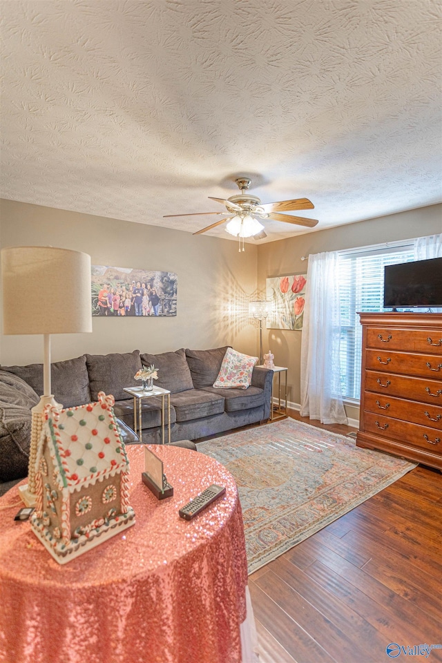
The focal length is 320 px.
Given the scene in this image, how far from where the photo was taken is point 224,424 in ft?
12.3

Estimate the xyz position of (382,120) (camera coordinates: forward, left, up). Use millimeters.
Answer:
(1884, -943, 1228)

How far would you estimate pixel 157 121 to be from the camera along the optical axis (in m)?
1.90

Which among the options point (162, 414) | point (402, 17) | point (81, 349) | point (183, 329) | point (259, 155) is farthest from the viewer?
point (183, 329)

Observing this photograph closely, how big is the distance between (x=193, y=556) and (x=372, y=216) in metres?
3.94

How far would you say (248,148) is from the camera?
2.20 meters

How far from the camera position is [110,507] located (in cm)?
90

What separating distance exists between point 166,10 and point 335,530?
2.80 meters

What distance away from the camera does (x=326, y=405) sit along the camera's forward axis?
4.21 m

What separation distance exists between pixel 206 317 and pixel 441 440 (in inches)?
123

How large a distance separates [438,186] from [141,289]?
3256 mm

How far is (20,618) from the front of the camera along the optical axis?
75cm

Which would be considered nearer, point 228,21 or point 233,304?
point 228,21

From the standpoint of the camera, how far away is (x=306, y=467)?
2924mm

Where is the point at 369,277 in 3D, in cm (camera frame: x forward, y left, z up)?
(396, -181, 66)

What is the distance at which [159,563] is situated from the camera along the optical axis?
31.3 inches

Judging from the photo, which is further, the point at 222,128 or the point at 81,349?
the point at 81,349

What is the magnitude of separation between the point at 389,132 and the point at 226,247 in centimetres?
313

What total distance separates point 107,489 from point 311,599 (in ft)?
4.47

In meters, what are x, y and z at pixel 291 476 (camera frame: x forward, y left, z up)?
(2.77, -0.61, -1.24)

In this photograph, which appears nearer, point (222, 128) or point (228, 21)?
point (228, 21)

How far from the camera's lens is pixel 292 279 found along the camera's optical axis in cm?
480

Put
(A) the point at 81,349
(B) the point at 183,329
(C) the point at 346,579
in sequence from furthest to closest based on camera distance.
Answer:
(B) the point at 183,329
(A) the point at 81,349
(C) the point at 346,579
